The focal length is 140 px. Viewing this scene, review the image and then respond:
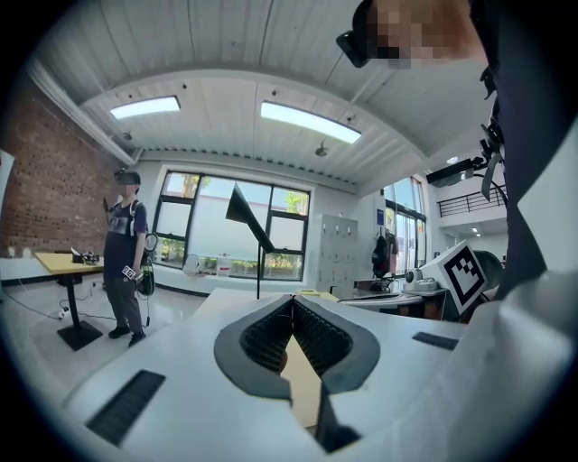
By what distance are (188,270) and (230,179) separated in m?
2.14

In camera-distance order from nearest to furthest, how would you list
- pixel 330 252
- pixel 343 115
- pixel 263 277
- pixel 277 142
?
1. pixel 343 115
2. pixel 277 142
3. pixel 330 252
4. pixel 263 277

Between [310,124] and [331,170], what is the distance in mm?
1628

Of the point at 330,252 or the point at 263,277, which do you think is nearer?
the point at 330,252

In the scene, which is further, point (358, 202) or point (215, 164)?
point (358, 202)

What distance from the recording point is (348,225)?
8.660 feet

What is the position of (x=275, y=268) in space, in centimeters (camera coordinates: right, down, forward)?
(-33.6, 86.0, 289.1)

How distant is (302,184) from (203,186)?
2.24 meters

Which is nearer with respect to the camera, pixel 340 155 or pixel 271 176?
pixel 340 155

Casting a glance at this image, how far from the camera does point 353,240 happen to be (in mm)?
2636

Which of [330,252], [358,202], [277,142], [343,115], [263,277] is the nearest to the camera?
[343,115]

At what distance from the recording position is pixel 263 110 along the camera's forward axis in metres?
1.15

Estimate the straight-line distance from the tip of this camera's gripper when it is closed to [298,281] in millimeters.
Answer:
2998

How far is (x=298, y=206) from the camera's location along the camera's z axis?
3.20 m

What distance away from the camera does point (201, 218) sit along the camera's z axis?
2616 millimetres

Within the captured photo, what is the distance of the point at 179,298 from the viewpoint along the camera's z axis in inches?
81.53

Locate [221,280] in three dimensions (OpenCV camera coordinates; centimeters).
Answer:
(-131.5, 98.1, 236.1)

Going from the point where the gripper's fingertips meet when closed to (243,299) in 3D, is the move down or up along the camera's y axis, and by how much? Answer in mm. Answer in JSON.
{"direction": "down", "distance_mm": 431}

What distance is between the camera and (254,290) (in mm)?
2476

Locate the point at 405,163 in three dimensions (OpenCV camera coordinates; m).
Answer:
(2.054, -1.166, 1.855)

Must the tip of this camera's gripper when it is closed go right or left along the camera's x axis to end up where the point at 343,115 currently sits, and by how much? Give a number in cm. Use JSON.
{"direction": "right", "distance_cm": 69.0}

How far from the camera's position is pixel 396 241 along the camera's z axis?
2.83 metres

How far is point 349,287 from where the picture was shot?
2479 millimetres

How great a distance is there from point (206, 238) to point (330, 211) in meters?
2.83

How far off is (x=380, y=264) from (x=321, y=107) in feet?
10.01

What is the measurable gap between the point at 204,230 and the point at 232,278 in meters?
1.17

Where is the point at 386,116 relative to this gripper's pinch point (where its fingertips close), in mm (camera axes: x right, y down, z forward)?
(1215, -1495, 1117)
